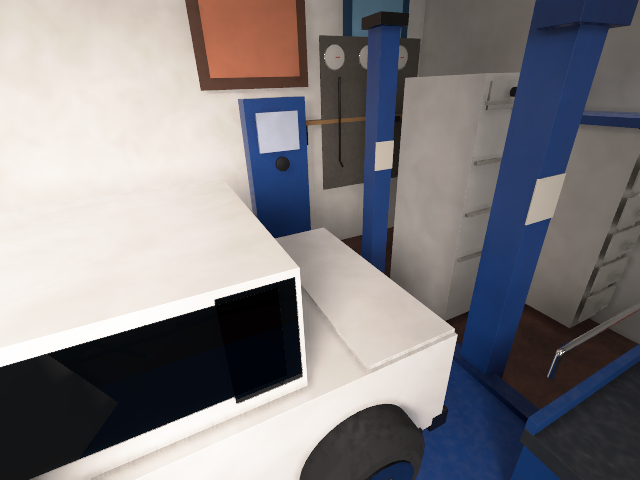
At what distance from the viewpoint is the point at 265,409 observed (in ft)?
3.910

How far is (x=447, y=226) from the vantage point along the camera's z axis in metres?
2.953

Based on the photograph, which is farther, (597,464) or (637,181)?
(637,181)

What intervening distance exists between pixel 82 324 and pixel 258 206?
334.1 cm

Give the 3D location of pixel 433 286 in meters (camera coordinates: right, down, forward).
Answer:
(1.179, 0.483, 3.306)

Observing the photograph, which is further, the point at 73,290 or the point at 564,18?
the point at 564,18

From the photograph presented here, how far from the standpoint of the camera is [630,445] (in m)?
1.293

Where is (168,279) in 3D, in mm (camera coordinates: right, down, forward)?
(-477, 124, 1003)

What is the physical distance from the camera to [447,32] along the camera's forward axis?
415.3 cm

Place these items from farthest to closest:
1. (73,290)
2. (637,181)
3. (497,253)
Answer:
(637,181) > (497,253) > (73,290)

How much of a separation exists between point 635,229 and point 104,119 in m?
5.139

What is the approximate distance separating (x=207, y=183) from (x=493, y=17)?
3767mm

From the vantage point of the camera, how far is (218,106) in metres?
3.722

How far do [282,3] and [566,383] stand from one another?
4.626 meters

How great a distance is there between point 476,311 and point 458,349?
448mm

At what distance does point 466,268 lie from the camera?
10.171 ft

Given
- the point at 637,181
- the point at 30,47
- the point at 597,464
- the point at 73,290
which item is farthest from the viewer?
the point at 30,47

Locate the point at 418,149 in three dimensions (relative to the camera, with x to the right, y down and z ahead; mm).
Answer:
(951, -874, 3074)

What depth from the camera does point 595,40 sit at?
1391mm

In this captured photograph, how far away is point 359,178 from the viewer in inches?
189.15

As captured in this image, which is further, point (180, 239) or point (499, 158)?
point (499, 158)

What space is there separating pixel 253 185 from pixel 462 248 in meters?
2.493

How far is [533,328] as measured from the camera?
10.703 ft
